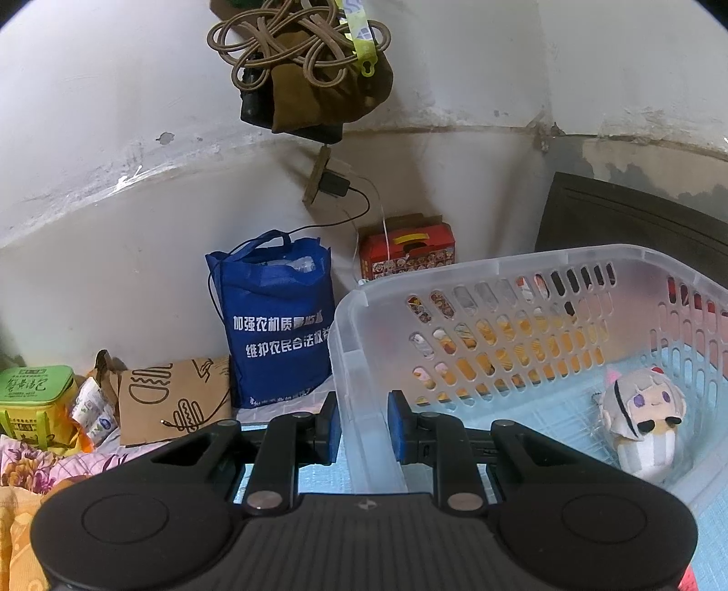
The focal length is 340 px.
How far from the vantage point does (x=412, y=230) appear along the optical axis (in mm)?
873

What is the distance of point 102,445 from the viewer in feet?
2.017

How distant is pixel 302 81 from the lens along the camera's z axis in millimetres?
432

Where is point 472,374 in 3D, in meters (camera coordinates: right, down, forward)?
(0.078, 0.039, 0.235)

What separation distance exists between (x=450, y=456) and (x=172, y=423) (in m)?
0.779

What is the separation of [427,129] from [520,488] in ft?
2.995

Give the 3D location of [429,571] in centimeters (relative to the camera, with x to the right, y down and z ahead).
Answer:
(1.0, 4.0, 4.2)

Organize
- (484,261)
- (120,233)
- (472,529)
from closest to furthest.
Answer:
(472,529) < (484,261) < (120,233)

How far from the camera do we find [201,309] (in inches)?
29.48

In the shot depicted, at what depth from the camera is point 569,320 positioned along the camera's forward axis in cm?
23.0

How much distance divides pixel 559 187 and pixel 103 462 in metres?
1.554

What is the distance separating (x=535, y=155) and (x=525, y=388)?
103.8 centimetres

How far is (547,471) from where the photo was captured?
0.065m

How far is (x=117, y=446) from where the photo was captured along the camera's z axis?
24.26 inches

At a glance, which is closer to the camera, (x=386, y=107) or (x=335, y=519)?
(x=335, y=519)

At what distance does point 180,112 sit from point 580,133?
1.168 meters

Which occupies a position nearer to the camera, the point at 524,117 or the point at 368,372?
the point at 368,372

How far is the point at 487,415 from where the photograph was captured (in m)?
0.240

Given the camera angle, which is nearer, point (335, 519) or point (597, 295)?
point (335, 519)

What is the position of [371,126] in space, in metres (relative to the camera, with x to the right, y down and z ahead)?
(0.019, -0.476, 0.731)

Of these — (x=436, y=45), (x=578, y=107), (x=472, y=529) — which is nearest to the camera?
(x=472, y=529)

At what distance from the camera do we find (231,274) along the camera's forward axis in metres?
0.646

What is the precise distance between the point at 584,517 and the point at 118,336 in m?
0.912
